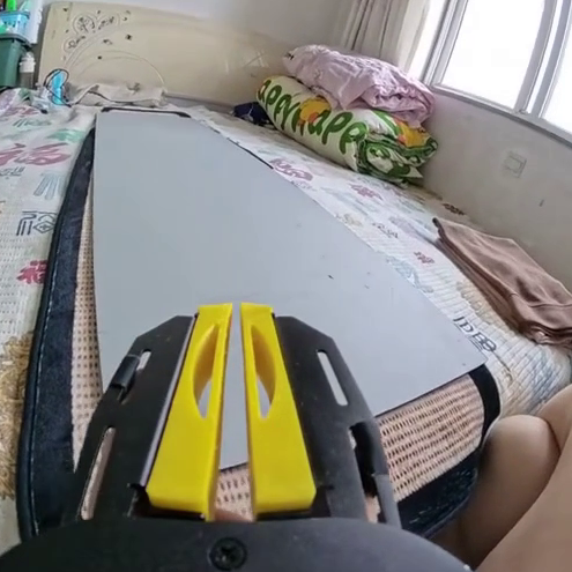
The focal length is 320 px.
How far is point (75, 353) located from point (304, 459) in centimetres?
25.7

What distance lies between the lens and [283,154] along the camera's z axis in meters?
1.32

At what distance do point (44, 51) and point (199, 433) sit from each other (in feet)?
8.57

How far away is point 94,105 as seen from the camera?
4.714 feet

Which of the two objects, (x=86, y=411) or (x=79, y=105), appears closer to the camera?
(x=86, y=411)

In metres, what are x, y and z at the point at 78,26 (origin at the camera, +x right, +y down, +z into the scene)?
(-1.309, -1.789, 1.463)

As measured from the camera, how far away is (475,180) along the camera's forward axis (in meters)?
1.55

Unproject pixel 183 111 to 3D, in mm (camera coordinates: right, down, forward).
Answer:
(-563, -1015, 1655)

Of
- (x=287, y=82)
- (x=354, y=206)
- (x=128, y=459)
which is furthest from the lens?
(x=287, y=82)

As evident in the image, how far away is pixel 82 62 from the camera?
1604mm

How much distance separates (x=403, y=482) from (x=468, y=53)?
8.211 ft

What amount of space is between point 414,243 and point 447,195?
1.14 meters

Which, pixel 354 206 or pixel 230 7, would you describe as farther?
pixel 230 7

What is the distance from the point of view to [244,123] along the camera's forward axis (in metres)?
1.90

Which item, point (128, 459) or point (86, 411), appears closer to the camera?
point (128, 459)

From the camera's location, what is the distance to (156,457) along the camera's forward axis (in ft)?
0.21

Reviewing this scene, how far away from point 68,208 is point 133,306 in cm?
27.8

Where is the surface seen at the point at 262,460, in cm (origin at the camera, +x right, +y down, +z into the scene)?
(-0.4, 3.9, 6.7)

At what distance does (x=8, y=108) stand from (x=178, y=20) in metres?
1.36

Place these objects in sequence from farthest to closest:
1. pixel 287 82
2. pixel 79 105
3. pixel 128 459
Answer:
pixel 287 82 → pixel 79 105 → pixel 128 459

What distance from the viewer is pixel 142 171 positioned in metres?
0.63

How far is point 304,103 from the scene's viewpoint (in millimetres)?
1705

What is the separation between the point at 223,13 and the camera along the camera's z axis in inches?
75.32
